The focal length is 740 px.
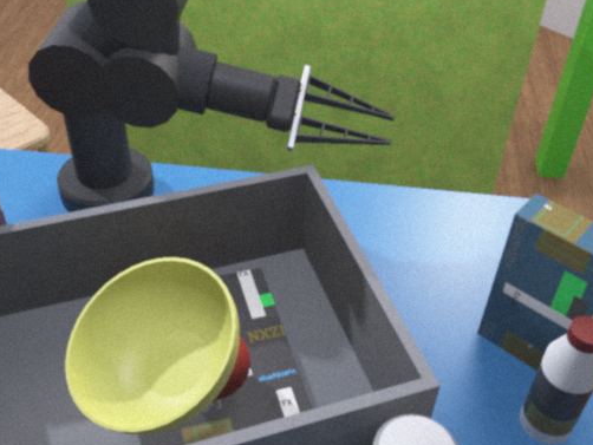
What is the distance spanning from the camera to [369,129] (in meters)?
1.333

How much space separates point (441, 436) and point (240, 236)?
13.64 inches

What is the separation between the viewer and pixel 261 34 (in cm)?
122.6

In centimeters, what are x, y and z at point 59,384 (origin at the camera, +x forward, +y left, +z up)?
(72.9, 23.5, -16.0)

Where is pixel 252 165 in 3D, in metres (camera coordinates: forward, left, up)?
(1.422, 0.086, 0.110)

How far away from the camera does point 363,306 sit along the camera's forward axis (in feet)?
2.339

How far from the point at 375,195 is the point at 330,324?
22.7cm

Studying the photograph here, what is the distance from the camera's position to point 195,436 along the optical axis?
0.683 metres

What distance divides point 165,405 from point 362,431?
0.562 feet

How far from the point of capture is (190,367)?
2.156ft

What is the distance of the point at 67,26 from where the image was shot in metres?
0.773

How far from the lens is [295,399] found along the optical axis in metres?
0.716

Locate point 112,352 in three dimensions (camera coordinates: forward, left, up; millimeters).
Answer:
(672, 168, -119)

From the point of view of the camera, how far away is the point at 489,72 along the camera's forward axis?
4.031 feet

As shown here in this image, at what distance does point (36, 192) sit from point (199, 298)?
0.377 meters

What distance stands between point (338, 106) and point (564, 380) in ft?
1.250

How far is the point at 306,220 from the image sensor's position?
839 millimetres
